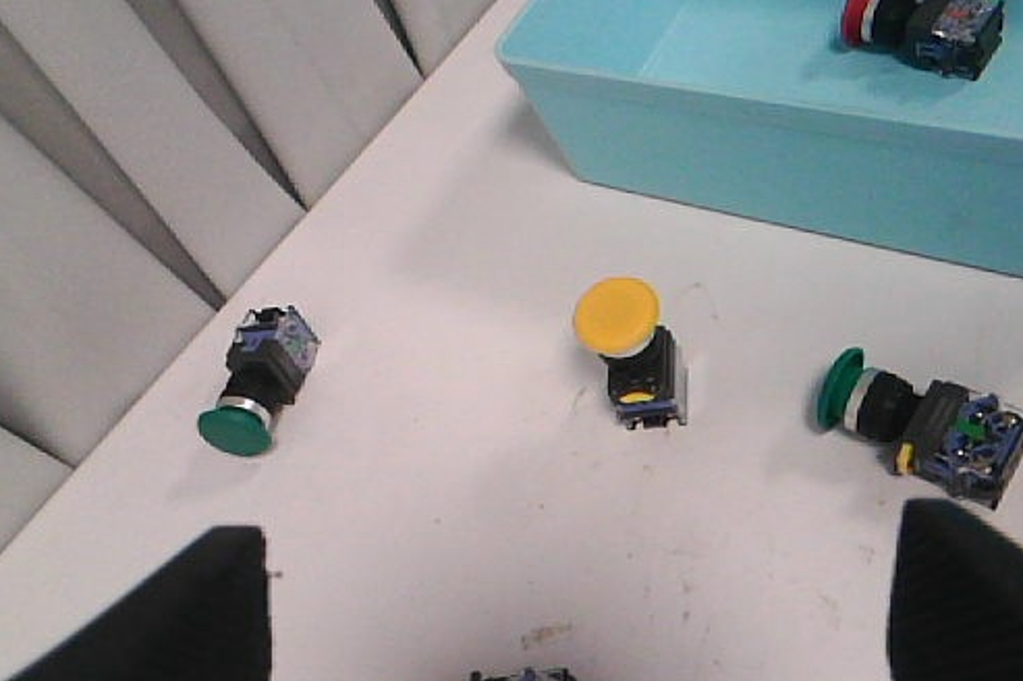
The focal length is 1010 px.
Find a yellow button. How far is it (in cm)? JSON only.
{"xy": [617, 316], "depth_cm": 41.8}
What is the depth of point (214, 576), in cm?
9.1
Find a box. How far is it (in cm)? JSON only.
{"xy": [677, 57], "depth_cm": 61.2}
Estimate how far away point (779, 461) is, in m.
0.44
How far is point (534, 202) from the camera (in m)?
0.58
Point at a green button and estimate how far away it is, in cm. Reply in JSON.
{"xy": [233, 430], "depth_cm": 50.6}
